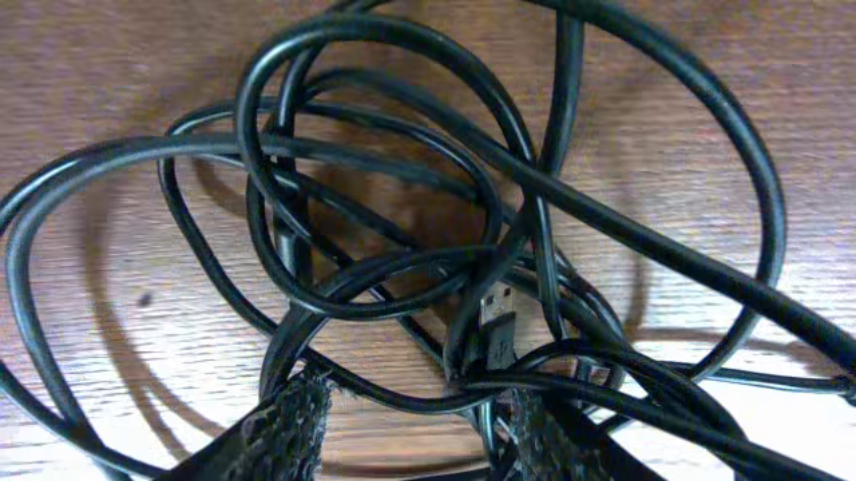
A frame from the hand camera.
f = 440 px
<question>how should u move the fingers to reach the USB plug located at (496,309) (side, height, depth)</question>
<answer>Shift 18 mm right, 9 mm up and 19 mm forward.</answer>
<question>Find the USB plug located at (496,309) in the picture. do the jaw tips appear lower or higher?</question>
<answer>In the picture, the jaw tips appear lower than the USB plug located at (496,309).</answer>
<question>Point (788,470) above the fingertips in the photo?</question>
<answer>No.</answer>
